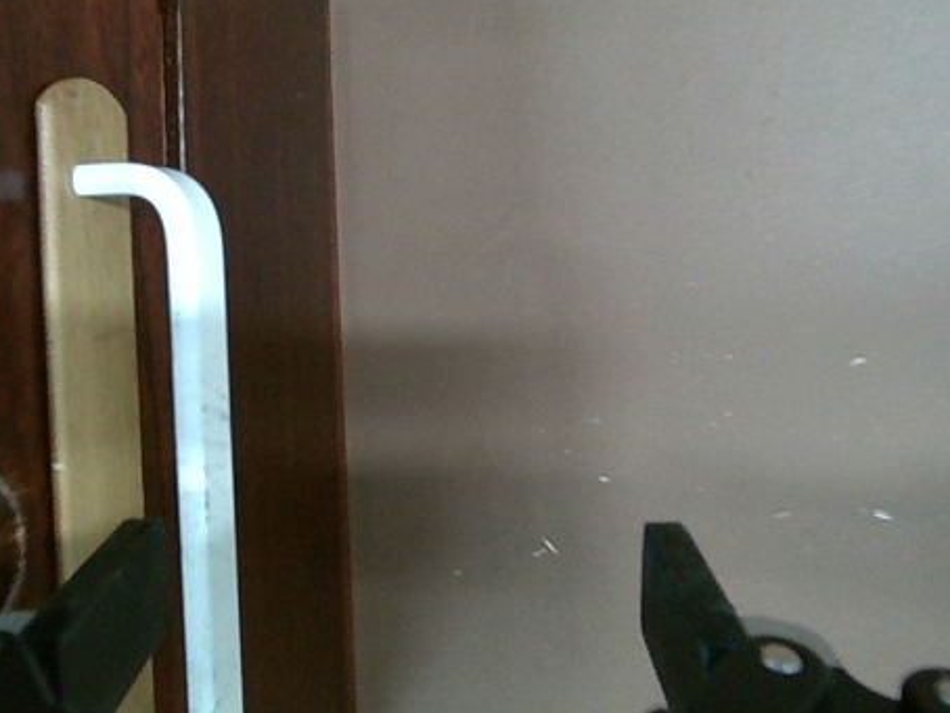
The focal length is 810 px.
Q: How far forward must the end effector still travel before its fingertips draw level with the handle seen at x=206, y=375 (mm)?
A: 18 millimetres.
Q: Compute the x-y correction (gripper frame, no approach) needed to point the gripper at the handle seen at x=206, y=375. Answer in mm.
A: Left by 45 millimetres and up by 35 millimetres.
